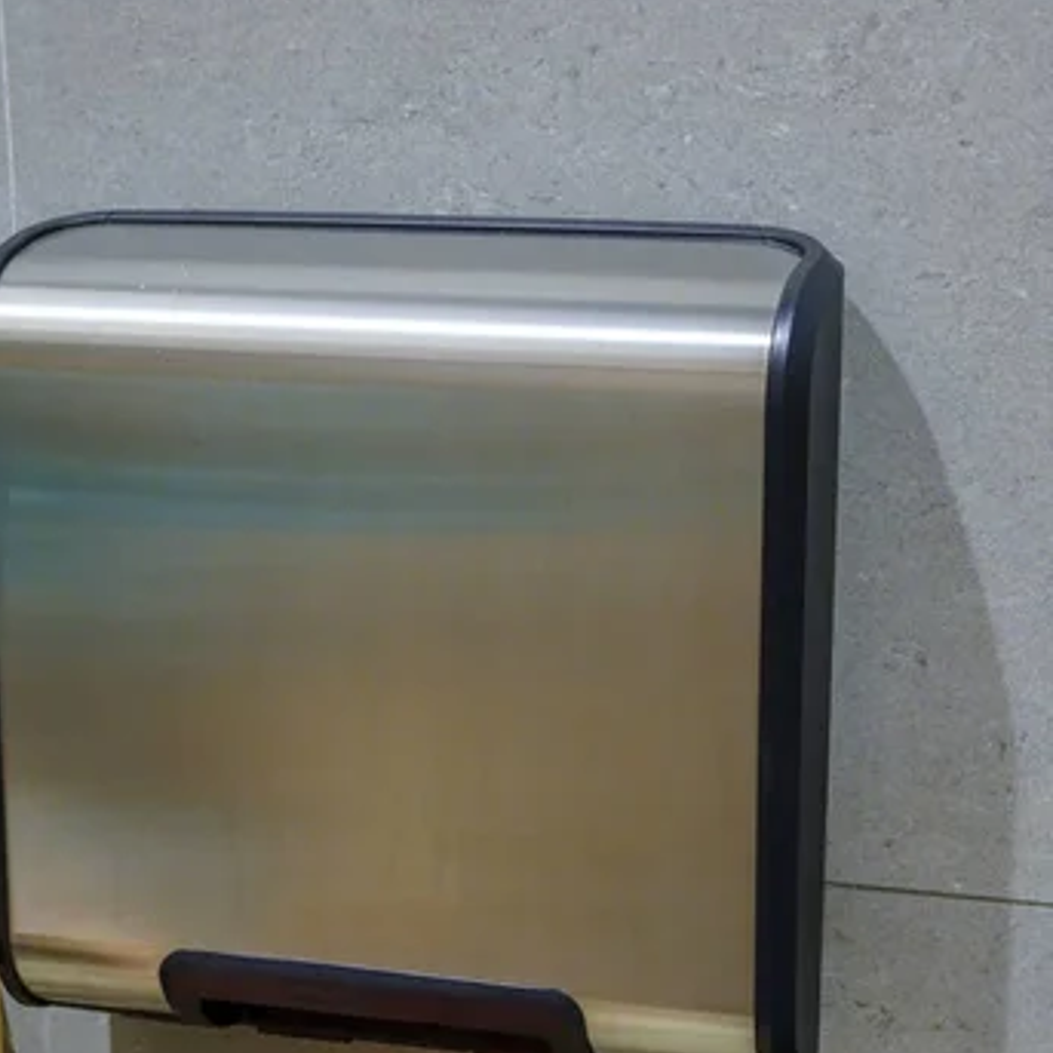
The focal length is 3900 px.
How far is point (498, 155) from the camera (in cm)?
152.5
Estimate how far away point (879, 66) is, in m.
1.461
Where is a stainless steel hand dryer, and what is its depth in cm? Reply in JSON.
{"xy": [406, 627], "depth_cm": 148.7}
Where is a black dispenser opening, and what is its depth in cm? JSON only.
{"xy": [376, 1008], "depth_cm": 153.9}
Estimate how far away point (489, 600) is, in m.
1.472
